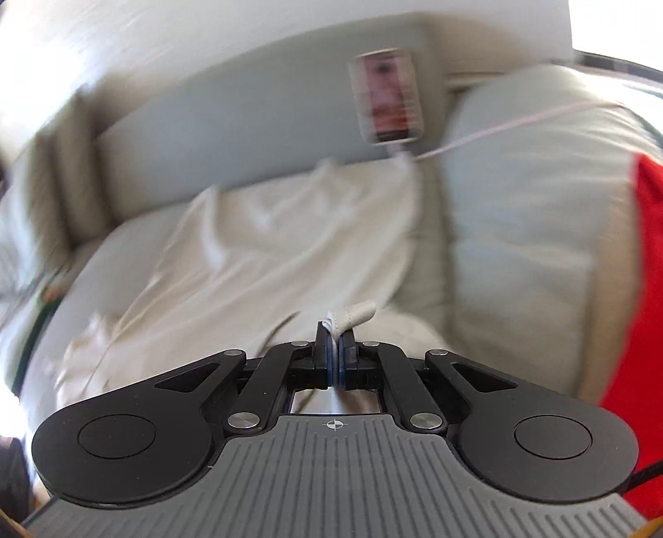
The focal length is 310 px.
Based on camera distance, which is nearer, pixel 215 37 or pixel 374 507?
pixel 374 507

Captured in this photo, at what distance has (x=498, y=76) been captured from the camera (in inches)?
15.74

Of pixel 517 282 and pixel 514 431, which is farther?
pixel 517 282

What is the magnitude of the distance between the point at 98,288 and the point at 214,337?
1.158ft

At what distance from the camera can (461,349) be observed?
9.09 inches

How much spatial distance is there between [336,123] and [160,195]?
1.508 feet

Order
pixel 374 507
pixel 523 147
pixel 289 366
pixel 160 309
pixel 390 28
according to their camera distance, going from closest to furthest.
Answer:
pixel 374 507, pixel 289 366, pixel 523 147, pixel 160 309, pixel 390 28

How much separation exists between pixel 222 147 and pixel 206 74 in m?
0.165

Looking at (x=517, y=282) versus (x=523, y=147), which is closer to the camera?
(x=517, y=282)

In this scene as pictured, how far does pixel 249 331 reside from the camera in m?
0.286

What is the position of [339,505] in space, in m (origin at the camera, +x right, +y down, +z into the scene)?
(0.000, 0.037, 0.036)

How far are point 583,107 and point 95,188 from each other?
108.1 centimetres

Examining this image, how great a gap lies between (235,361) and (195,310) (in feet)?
0.934

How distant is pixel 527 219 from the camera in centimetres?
23.3

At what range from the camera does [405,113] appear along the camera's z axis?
43.5 cm

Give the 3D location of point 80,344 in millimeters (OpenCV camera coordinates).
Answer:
(-391, 125, 331)

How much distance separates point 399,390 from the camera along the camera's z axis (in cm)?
6.9

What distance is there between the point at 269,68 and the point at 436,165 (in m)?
0.343

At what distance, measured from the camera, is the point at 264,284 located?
1.080ft

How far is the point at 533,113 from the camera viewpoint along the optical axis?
0.974 feet

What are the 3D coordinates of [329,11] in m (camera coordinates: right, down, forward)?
(-0.021, -0.499, 0.465)

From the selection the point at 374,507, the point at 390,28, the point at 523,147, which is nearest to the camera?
the point at 374,507

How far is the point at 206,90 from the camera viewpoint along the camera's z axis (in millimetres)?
513
